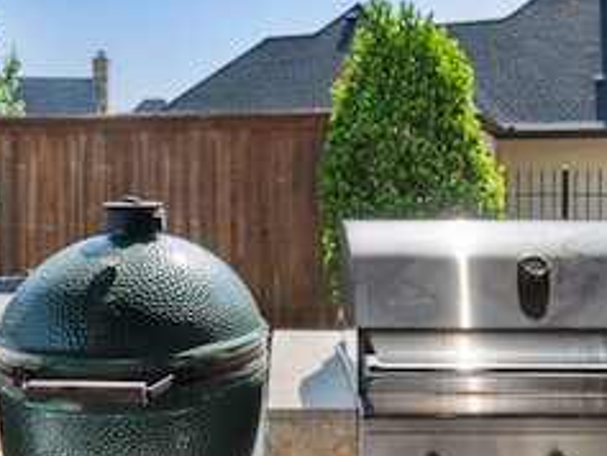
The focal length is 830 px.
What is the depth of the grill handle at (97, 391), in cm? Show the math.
Endpoints: (22, 391), (172, 386)
Actual span ~ 33.7 cm
Apparent span = sqrt((172 - 22)**2 + (391 - 386)**2) = 150 px
Depth = focal length * actual span / apparent span = 830 * 33.7 / 150 = 186.5 cm
